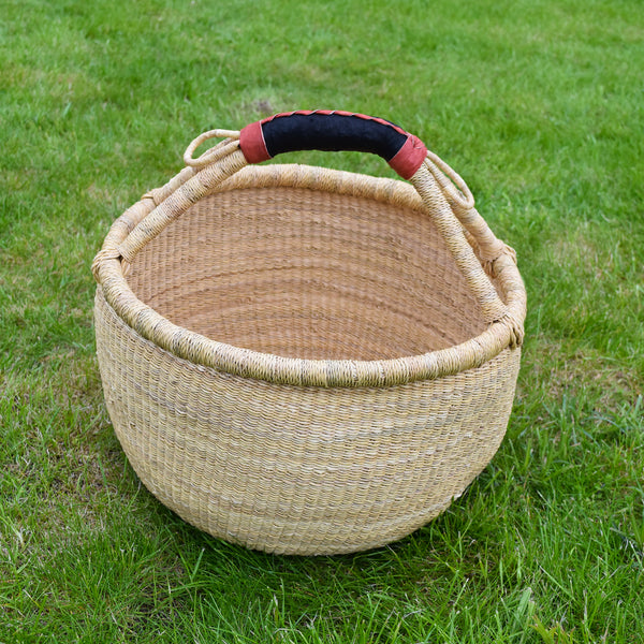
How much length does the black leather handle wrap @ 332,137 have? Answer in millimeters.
168 mm.

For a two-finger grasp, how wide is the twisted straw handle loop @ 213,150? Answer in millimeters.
28 mm.

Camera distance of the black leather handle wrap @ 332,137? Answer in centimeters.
102.6 cm.

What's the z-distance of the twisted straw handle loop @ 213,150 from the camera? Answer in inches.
43.0 in.

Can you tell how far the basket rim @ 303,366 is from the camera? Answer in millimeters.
943 mm.

